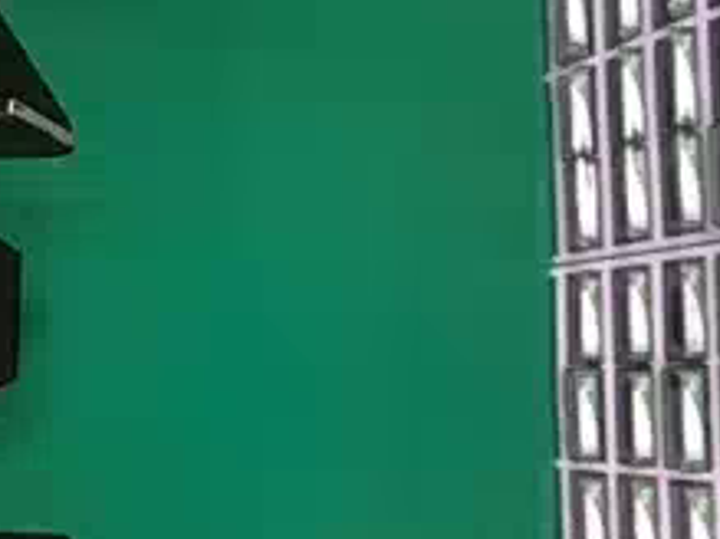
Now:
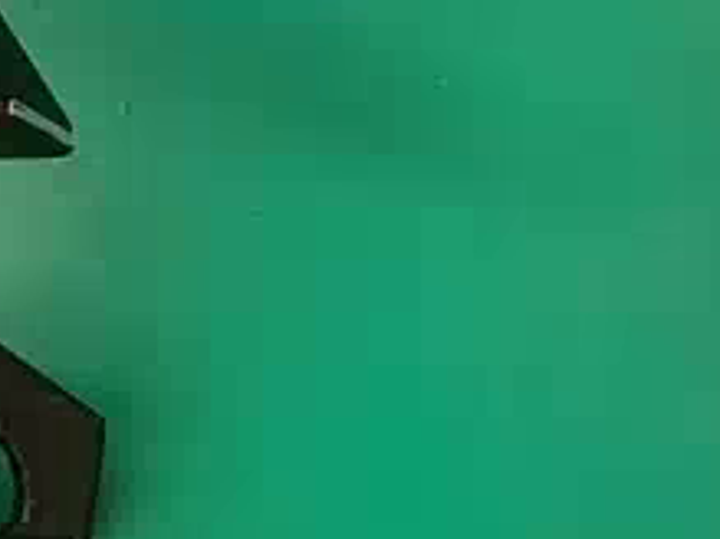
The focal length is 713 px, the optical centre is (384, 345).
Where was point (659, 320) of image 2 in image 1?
[432, 191]
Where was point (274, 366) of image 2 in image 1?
[132, 223]
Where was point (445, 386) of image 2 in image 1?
[266, 240]
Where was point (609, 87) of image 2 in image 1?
out of view
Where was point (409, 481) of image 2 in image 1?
[241, 310]
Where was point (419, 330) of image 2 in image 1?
[244, 197]
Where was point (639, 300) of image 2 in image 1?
[417, 176]
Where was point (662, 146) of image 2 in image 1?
[438, 50]
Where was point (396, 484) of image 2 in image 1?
[231, 313]
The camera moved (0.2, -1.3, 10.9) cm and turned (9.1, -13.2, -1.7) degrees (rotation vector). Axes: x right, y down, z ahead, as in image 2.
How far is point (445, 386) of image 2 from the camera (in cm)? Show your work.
Same point in image 1: (266, 240)
Lens distortion: small
With the camera's turn undone = (266, 240) rotated by (-9.1, 13.2, 1.7) degrees = (434, 354)
Parallax in y = 354 − 386 = -32 px
Pixels from centre = 354 − 345 = 9 px
Depth = (focal length × move down − pixels from centre × move ahead) / parallax = (713 × (-1.3) − 9 × 10.9) / (-32) = (-926.9 − 98.1) / (-32) = -1025 / (-32) = 32.0 cm
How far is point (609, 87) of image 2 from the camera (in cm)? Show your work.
Same point in image 1: out of view, so can't triangulate
Estimated depth ≈ 40.5 cm
